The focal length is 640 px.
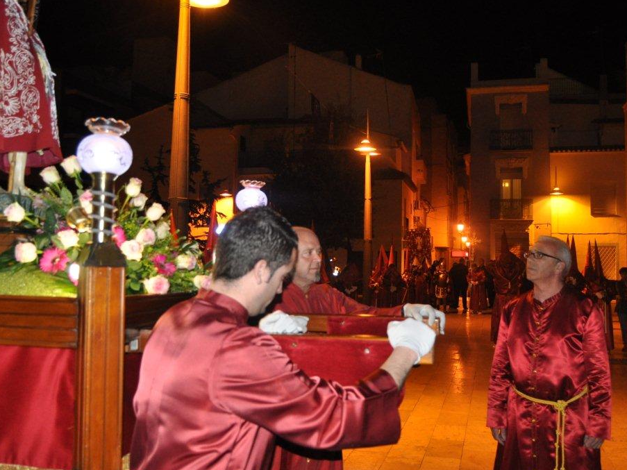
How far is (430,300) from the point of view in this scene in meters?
26.6

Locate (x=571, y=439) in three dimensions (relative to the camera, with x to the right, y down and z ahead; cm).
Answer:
(162, 129, 405)

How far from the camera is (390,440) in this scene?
7.08 ft

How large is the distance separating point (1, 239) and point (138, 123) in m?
29.5

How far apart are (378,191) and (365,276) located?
14877mm

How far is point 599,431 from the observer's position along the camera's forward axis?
4.02 metres

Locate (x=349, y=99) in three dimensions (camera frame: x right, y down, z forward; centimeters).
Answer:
(197, -739, 3474)

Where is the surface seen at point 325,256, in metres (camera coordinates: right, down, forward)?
(0.37, 0.66, 19.80)

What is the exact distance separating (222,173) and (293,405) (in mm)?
30717

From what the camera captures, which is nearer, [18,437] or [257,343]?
[257,343]

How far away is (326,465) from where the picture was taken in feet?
10.9

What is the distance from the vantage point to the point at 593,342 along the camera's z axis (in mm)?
4124

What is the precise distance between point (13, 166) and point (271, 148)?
91.0 feet

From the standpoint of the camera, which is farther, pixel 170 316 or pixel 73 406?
pixel 73 406

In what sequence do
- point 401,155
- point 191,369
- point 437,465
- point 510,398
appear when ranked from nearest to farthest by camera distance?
point 191,369, point 510,398, point 437,465, point 401,155

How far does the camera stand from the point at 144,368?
219cm

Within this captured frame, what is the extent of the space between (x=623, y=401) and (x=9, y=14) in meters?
9.33

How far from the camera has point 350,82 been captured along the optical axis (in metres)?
34.7

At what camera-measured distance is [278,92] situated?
34.7m

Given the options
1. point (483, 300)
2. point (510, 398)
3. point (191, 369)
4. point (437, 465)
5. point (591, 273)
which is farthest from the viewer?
point (483, 300)

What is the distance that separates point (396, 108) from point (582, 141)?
35.7 ft

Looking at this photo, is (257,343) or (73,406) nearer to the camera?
(257,343)

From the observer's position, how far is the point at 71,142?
3155cm
